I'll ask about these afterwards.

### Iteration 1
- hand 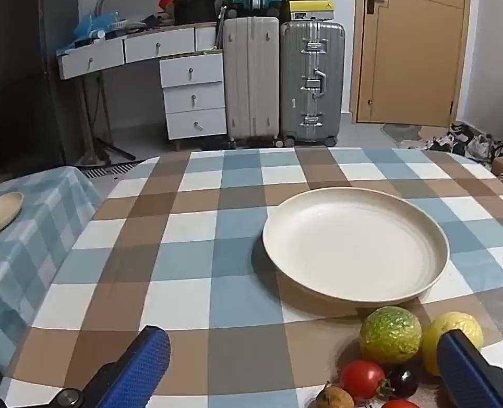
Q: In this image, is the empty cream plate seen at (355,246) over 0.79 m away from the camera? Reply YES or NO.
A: NO
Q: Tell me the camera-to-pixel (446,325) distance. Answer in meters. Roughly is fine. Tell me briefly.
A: 0.2 m, roughly.

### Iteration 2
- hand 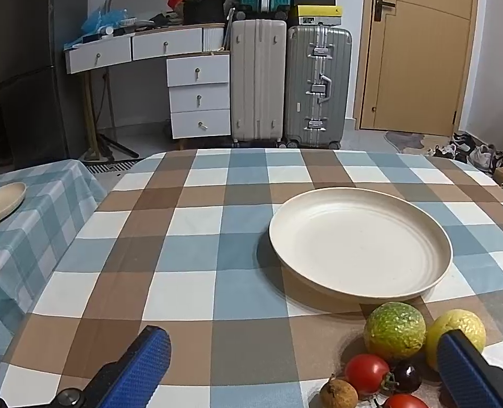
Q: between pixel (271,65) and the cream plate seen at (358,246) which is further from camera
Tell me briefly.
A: Pixel (271,65) is deeper.
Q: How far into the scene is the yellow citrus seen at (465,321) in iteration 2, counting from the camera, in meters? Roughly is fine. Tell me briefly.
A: It's 0.2 m away.
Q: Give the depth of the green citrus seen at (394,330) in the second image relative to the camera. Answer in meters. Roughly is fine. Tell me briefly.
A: Its depth is about 0.2 m.
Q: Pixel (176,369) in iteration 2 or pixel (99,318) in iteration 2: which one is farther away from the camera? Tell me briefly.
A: Pixel (99,318) in iteration 2 is more distant.
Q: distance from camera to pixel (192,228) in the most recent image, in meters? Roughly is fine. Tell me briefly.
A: Maybe 0.4 m.
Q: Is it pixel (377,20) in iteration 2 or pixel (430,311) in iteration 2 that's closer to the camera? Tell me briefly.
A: It's pixel (430,311) in iteration 2.
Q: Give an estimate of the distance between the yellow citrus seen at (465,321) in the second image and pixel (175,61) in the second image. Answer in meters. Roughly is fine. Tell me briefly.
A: Somewhere around 1.8 m.
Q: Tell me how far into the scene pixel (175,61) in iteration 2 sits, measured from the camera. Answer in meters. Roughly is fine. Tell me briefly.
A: That's 1.6 m.
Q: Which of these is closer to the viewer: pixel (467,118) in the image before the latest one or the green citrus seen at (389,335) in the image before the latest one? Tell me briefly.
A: The green citrus seen at (389,335) in the image before the latest one is closer.
